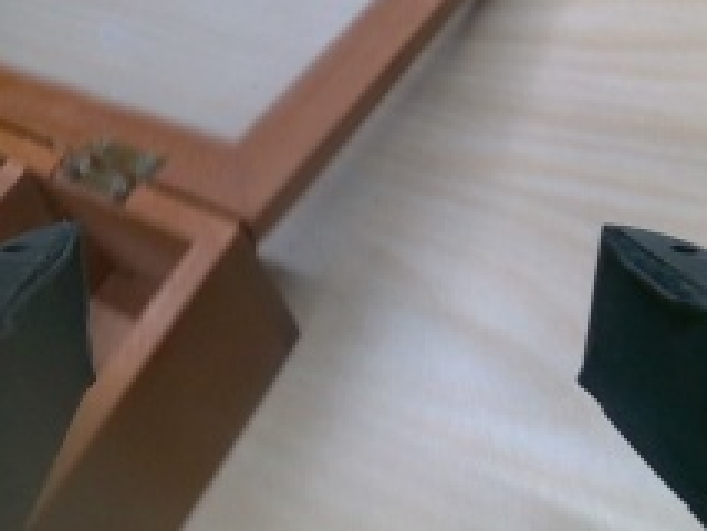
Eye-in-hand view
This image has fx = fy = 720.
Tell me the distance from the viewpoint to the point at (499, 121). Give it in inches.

8.4

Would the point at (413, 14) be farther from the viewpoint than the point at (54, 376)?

Yes.

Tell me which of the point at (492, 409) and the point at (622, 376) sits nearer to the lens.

point at (622, 376)

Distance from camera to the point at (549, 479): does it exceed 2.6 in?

Yes.

